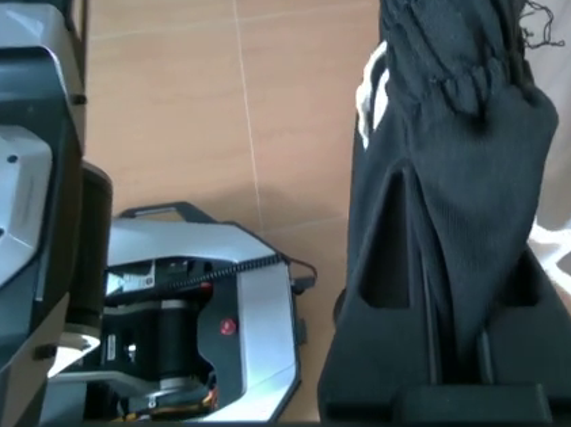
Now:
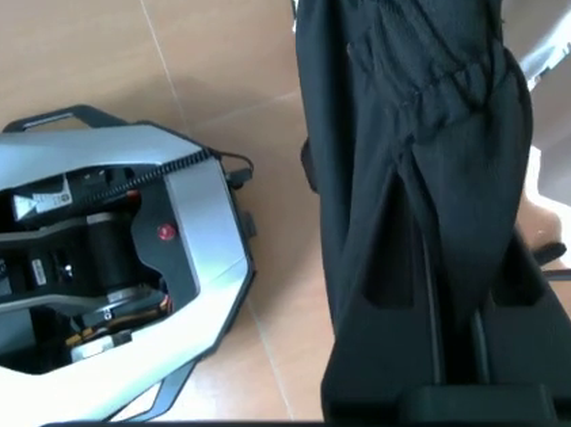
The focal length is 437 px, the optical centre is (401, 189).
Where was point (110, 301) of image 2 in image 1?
[161, 388]
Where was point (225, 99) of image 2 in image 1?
[301, 211]
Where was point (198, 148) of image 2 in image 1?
[272, 252]
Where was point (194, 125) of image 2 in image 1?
[269, 230]
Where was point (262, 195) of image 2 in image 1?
[318, 304]
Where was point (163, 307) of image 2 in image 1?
[206, 403]
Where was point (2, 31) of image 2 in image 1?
[136, 136]
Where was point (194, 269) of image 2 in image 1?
[245, 368]
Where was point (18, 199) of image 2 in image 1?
[111, 277]
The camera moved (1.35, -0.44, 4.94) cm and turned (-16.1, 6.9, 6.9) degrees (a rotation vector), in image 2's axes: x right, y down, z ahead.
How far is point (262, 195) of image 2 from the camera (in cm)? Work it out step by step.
Match in image 1: (318, 304)
Lens distortion: small
Corrected for the turn = (318, 304) rotated by (16.1, -6.9, -6.9) degrees = (273, 192)
Shift in x = 273 - 262 = 11 px
Pixels from centre = 273 - 401 = -128 px
Depth = (focal length * move right - pixels from centre * move ahead) / shift = (437 * 1.35 - (-128) * 4.94) / 11 = (589.95 - (-632.32)) / 11 = 1222.27 / 11 = 111.1 cm
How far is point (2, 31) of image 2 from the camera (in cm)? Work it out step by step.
Match in image 1: (136, 136)
Lens distortion: too large to triangulate
Depth by eye: about 105.8 cm
